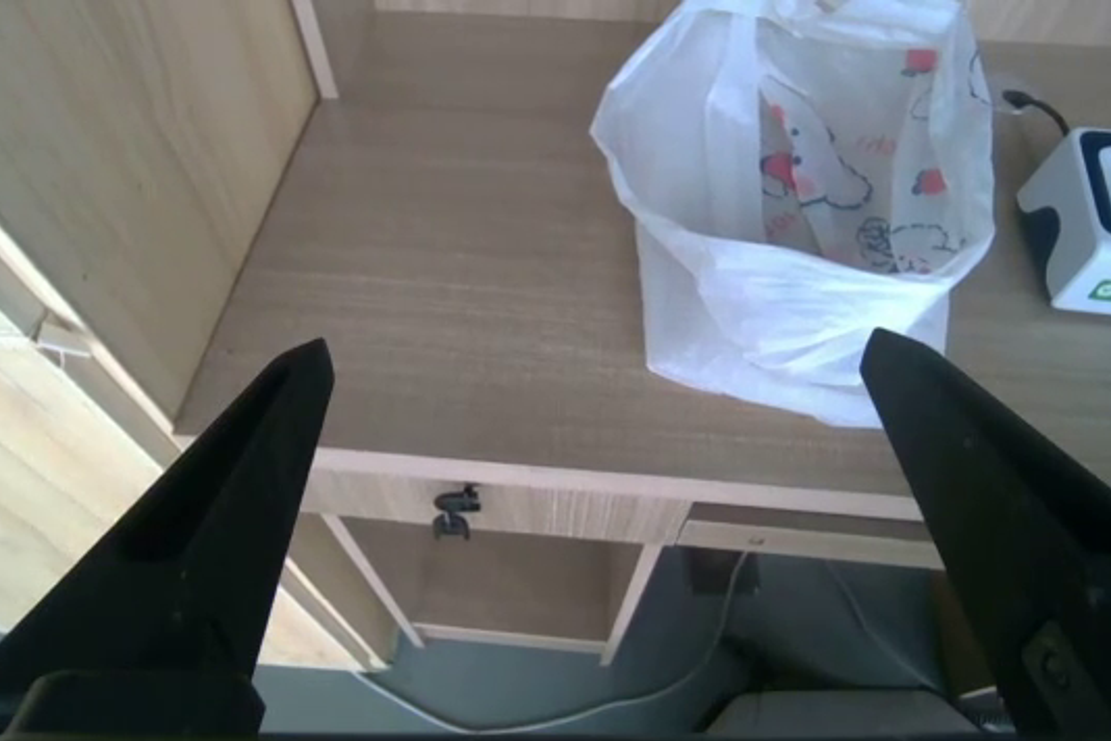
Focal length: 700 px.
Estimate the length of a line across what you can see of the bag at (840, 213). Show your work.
Actual size ≈ 18.9 cm
Endpoints: (633, 213), (991, 213)
Apparent size = 991 − 633 = 358 px
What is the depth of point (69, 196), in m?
0.302
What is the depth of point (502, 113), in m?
0.549
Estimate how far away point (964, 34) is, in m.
0.440
